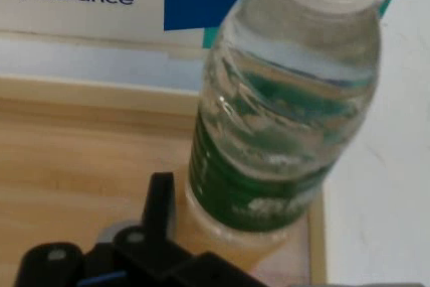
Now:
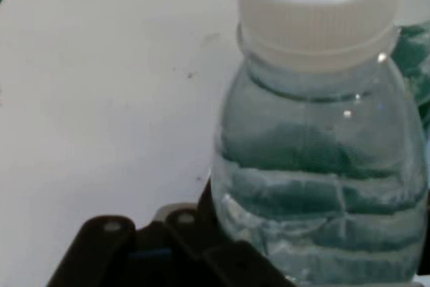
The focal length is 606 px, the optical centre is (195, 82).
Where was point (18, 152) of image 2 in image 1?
out of view
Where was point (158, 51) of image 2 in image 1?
out of view
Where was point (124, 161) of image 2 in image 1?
out of view
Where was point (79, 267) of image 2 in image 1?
on the gripper
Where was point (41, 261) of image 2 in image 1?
out of view
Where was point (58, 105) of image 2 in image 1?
out of view
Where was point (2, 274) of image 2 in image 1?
out of view
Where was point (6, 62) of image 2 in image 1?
out of view
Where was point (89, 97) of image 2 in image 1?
out of view
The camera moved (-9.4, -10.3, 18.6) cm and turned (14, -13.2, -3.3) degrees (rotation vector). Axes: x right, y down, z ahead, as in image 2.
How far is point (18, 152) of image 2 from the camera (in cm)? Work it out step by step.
In image 1: out of view, so can't triangulate
Depth by eye ≈ 34.8 cm
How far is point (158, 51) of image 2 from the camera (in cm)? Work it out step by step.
In image 1: out of view, so can't triangulate
Depth by eye ≈ 40.1 cm
